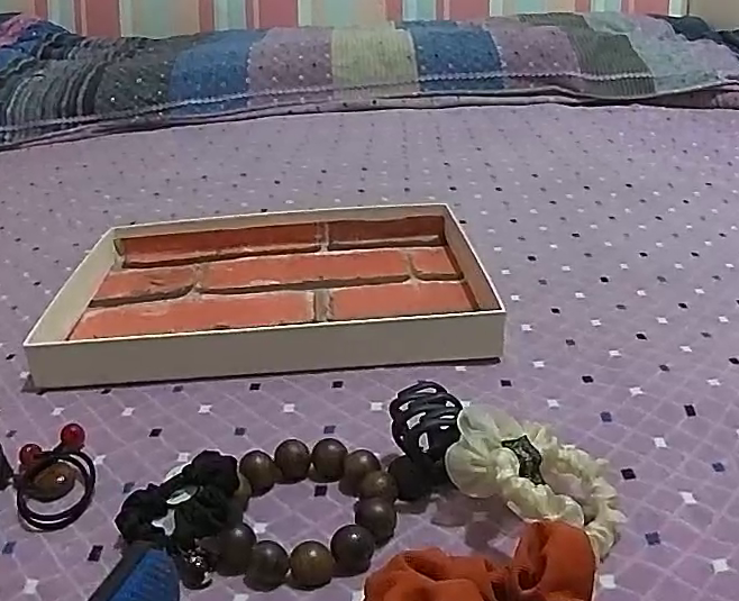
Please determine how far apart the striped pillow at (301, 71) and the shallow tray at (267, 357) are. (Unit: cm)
98.8 centimetres
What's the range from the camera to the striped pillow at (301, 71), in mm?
1308 millimetres
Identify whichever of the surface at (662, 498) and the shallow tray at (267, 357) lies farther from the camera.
The shallow tray at (267, 357)
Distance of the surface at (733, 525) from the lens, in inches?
11.3 inches
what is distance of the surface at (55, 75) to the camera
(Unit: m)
1.399 metres
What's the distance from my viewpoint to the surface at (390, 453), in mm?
370 millimetres
